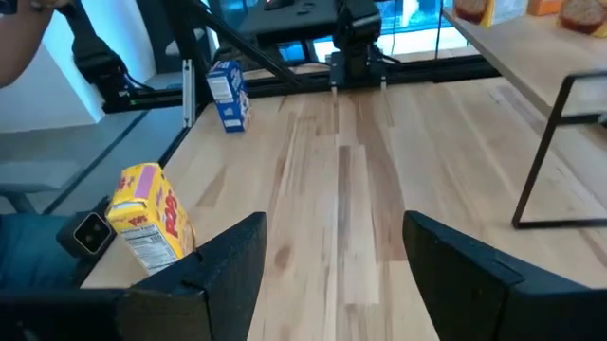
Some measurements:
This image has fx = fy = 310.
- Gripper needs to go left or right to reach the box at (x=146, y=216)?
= left
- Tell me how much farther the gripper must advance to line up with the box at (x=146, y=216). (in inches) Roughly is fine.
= 7
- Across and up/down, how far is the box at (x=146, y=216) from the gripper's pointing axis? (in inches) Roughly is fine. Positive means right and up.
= [-7, -4]
